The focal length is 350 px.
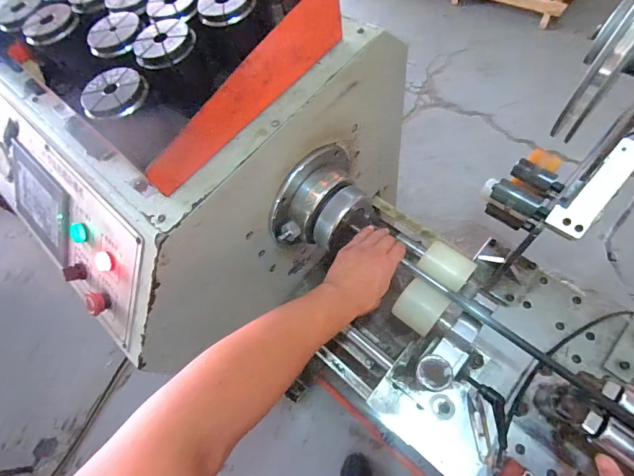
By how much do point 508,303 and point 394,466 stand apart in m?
0.875

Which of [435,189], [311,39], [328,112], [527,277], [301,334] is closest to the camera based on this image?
[301,334]

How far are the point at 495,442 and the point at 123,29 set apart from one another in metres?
0.789

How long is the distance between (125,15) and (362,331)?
64.7 centimetres

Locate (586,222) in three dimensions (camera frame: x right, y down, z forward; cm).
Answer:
(33.4, -1.9, 44.1)

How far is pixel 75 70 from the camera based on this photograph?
49.3 centimetres

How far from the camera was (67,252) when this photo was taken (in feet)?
1.884

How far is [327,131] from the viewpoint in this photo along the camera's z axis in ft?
1.856

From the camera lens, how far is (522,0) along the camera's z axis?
6.641ft

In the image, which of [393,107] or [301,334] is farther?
[393,107]

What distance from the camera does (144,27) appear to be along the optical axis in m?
0.434

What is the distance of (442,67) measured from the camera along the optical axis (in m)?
1.955

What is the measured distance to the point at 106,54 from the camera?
1.439 feet

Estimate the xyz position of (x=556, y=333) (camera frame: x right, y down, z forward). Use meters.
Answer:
(0.416, 0.166, 0.615)

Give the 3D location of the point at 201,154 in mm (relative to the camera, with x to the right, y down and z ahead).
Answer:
(-146, -105, 445)

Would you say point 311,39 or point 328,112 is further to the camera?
point 328,112

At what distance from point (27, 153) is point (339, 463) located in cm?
124.9

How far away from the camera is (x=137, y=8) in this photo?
454 mm

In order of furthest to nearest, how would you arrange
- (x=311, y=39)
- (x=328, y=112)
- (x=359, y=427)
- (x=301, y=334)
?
(x=359, y=427)
(x=328, y=112)
(x=311, y=39)
(x=301, y=334)

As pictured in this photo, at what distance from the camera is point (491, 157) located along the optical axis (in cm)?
141.1

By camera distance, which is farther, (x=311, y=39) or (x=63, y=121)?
(x=63, y=121)

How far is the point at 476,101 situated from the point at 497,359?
1.590 meters

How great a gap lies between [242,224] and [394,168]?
0.479 meters
